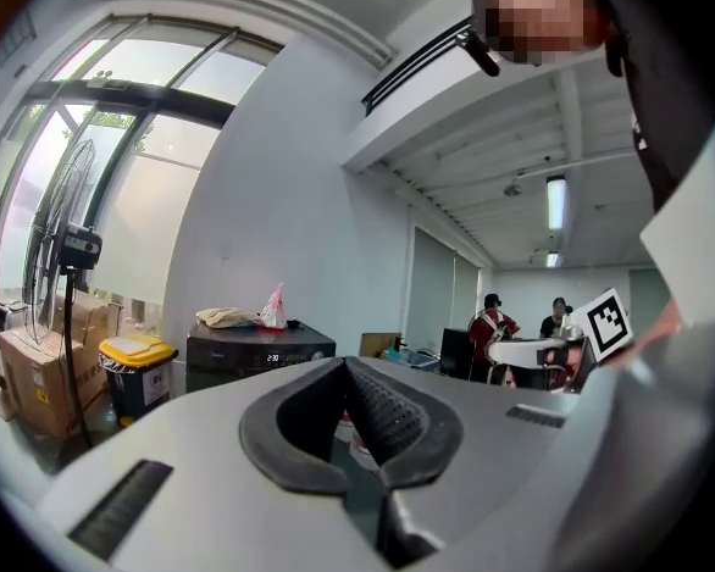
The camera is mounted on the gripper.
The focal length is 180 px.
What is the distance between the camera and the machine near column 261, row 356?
Roughly 2.1 ft
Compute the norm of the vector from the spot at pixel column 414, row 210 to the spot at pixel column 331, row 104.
Roughly 5.9 ft
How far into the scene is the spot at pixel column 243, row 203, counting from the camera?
Roughly 3.9 ft
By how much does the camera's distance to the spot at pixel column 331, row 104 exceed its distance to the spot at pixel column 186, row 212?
Roughly 2.1 ft
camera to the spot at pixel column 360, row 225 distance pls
Roughly 6.3 ft
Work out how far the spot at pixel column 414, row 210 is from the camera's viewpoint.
Roughly 8.2 ft
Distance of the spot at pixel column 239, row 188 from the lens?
Roughly 3.8 ft
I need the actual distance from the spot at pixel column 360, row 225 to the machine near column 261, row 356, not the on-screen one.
Roughly 5.4 ft
